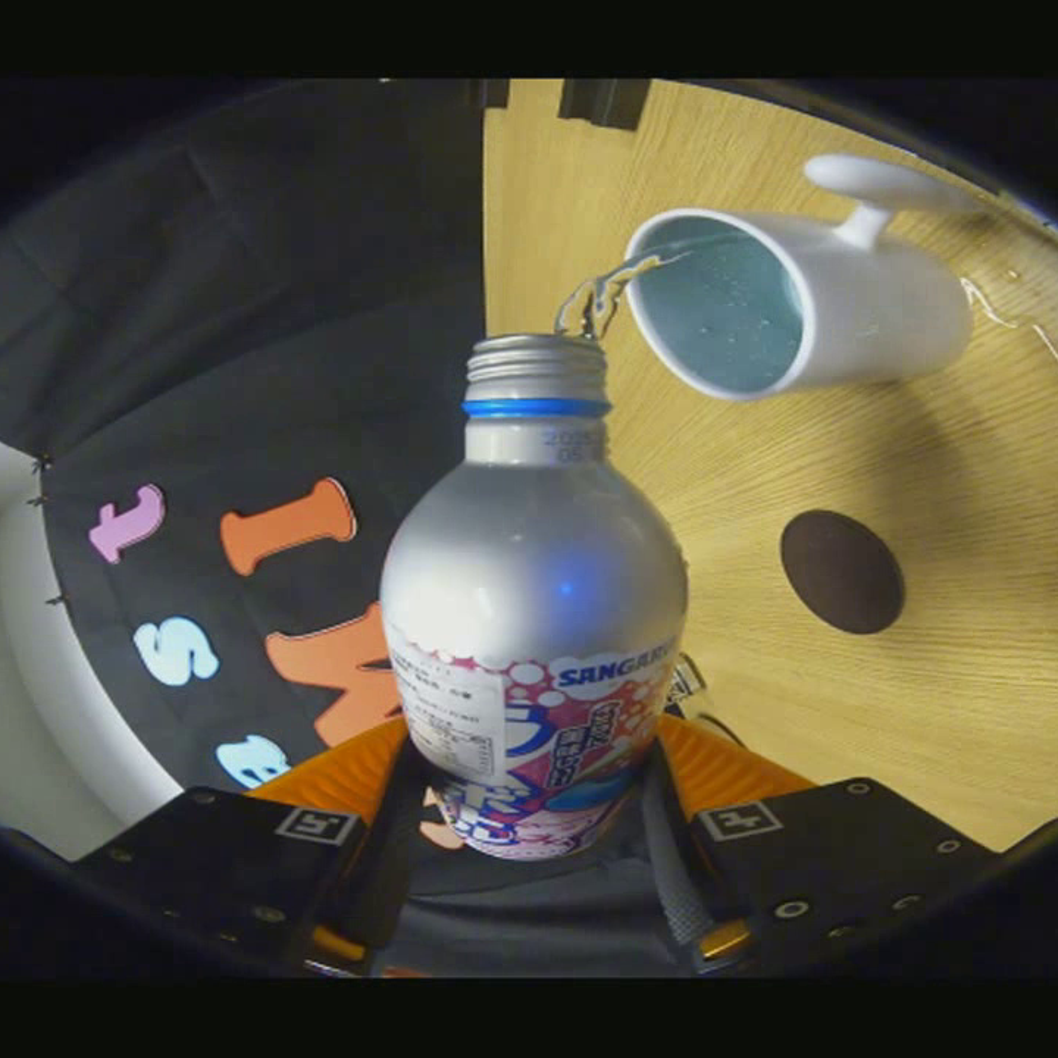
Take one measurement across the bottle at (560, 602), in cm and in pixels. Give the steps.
Physical size ≈ 5.9 cm
Opposite edges: (386, 561), (681, 631)
Apparent size = √((681 − 386)² + (631 − 561)²) = 303 px
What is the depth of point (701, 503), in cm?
28.2
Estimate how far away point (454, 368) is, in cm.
71.0
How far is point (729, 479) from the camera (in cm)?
23.7
